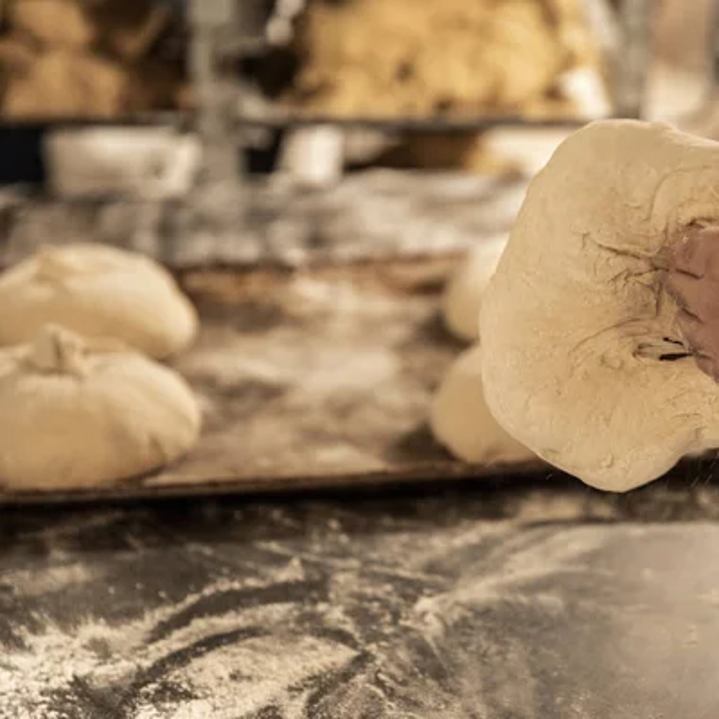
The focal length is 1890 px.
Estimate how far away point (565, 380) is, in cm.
136.9
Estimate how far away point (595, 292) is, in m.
1.338
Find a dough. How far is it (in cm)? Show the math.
Position in the image: (617, 308)
Opposite edges: (603, 488), (639, 124)
Size in the image = √((639 - 603)² + (488 - 124)²) = 366 px
Physical size ≈ 26.0 cm
Depth = focal length × physical size / size in the image = 1890 × 26.0 / 366 = 134.3 cm
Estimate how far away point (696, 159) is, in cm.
127.7
